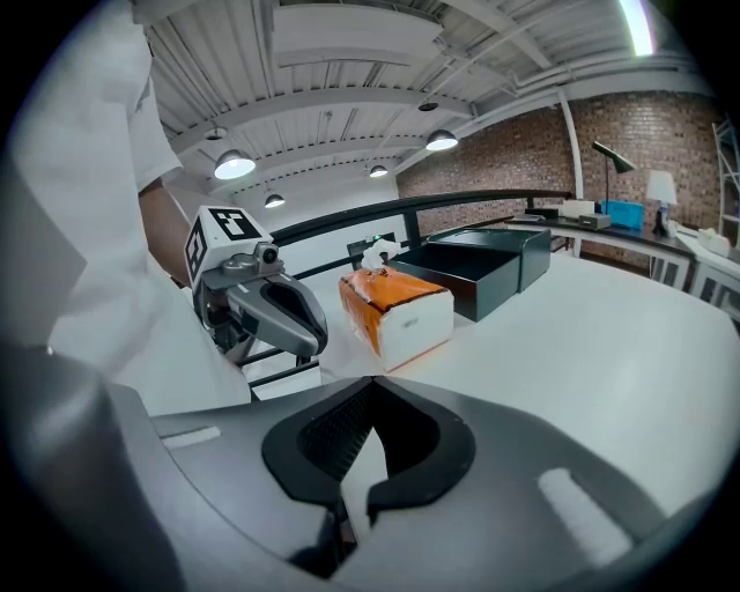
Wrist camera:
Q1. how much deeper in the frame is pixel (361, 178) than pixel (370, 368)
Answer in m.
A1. 4.73

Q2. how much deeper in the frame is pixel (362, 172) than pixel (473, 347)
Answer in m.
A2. 4.71

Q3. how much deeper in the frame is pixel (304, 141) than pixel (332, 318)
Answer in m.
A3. 2.64

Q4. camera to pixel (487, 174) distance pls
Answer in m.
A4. 2.84

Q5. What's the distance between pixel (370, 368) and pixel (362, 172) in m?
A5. 6.10

